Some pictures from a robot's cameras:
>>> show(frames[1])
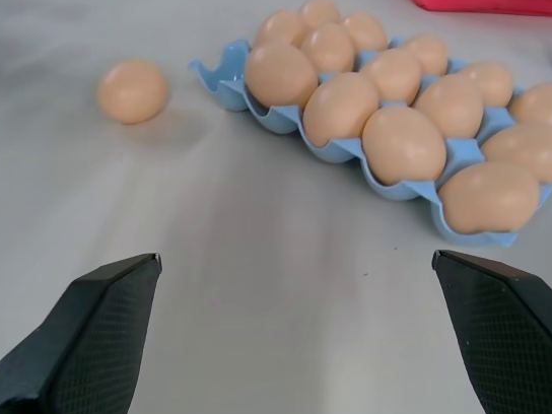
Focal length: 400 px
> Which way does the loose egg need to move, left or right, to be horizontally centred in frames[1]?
right
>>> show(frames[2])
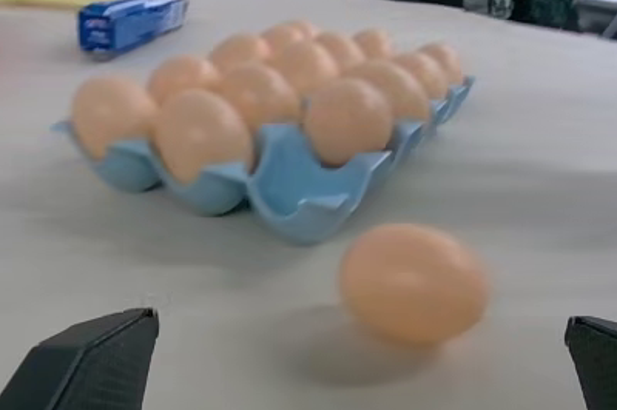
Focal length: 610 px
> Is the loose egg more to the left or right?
right
